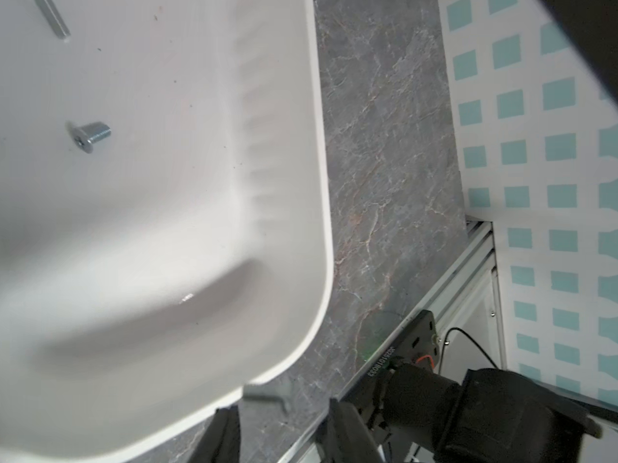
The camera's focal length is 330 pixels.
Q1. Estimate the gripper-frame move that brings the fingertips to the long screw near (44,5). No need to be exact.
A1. left: 4 in, then up: 4 in, then forward: 4 in

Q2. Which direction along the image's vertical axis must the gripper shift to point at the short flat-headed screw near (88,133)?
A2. up

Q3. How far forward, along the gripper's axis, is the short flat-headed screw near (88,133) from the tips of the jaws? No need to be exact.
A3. roughly 4 in

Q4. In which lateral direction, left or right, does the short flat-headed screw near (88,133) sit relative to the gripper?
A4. left

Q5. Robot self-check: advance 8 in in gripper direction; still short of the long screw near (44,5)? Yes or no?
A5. no

